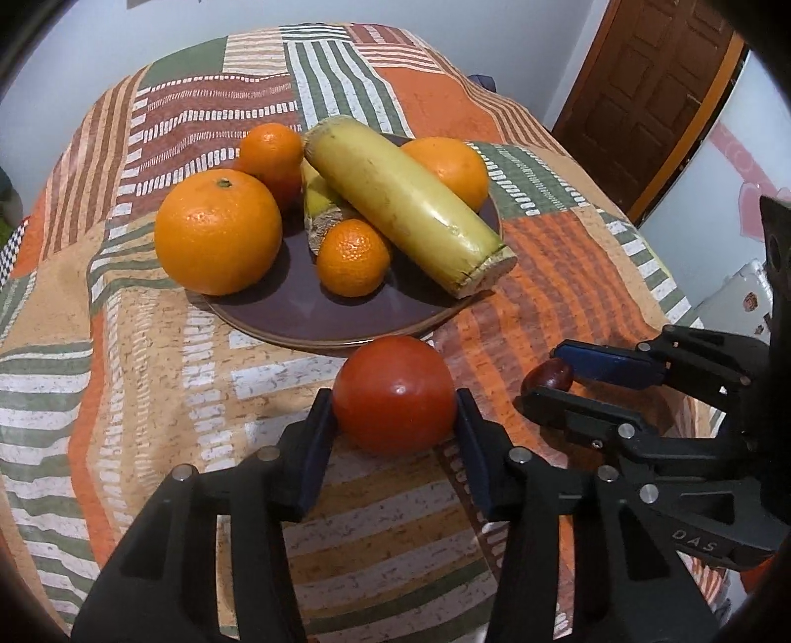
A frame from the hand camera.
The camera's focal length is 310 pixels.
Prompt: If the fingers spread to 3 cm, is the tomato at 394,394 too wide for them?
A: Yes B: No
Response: A: Yes

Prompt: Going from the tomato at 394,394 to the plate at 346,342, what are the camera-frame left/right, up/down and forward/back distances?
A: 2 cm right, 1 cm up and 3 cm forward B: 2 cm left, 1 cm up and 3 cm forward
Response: B: 2 cm left, 1 cm up and 3 cm forward

